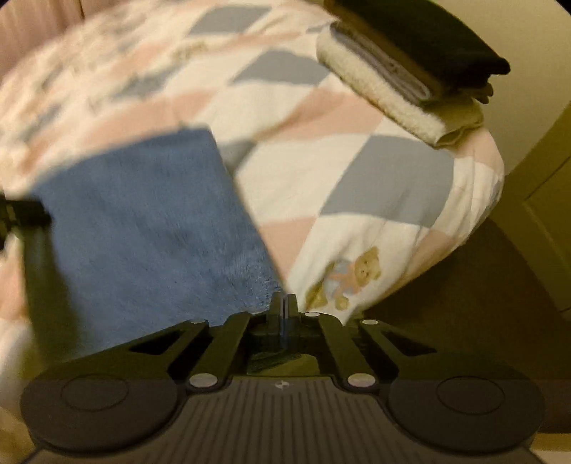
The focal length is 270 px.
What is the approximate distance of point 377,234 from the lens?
0.738 ft

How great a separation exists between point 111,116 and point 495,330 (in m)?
1.263

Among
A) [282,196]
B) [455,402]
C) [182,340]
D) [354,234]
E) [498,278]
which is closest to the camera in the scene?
[455,402]

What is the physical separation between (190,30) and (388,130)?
479 millimetres

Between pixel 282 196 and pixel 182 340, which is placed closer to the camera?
pixel 182 340

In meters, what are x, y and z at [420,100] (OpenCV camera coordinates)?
(0.172, -0.179, 0.268)

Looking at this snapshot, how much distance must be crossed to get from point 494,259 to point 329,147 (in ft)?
3.382

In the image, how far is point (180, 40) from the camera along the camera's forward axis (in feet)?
1.347

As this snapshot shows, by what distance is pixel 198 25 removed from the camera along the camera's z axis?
1.374 ft

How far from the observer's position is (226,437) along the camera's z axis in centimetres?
3.9

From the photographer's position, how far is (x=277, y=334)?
3.62 inches

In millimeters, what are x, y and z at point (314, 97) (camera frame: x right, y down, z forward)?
(44, -202, 333)

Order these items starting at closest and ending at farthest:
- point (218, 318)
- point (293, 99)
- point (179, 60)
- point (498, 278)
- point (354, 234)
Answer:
point (218, 318), point (354, 234), point (293, 99), point (179, 60), point (498, 278)

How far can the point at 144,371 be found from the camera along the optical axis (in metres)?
0.056

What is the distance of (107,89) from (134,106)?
5.52 inches

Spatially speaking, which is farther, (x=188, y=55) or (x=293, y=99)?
(x=188, y=55)

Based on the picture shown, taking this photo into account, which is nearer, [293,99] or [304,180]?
[304,180]

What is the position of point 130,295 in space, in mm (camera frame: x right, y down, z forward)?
(-110, 38, 168)

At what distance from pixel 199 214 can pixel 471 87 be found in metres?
0.348

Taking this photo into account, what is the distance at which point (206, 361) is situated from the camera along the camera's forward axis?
0.212ft

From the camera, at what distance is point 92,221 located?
0.181 m

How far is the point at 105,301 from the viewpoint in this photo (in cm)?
16.4

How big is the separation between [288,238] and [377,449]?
19.4cm
